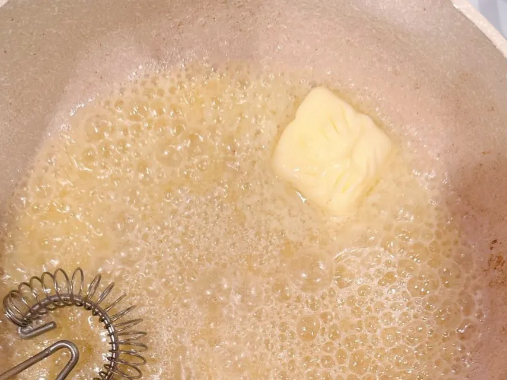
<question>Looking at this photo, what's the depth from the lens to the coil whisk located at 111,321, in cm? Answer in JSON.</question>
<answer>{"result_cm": 27.8}</answer>
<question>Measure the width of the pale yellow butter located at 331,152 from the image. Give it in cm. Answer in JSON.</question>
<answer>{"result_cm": 4.0}</answer>
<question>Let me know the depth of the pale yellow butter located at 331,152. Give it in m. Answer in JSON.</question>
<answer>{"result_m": 0.280}</answer>
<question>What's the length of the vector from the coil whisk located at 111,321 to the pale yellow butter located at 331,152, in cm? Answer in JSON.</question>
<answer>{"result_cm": 9.6}</answer>
